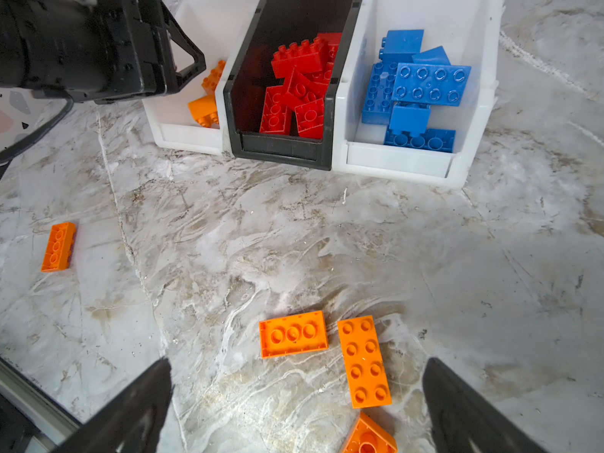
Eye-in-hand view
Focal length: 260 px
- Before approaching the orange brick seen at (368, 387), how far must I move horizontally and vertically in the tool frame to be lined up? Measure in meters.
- Move the gripper 0.059 meters right and 0.115 meters down.
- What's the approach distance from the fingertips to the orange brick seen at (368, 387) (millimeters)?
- About 69 millimeters.
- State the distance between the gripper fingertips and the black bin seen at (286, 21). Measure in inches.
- It's 14.3 inches.
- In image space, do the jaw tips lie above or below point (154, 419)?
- The jaw tips appear above point (154, 419) in the picture.
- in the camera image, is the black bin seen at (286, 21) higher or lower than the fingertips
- The black bin seen at (286, 21) is higher in the camera image.
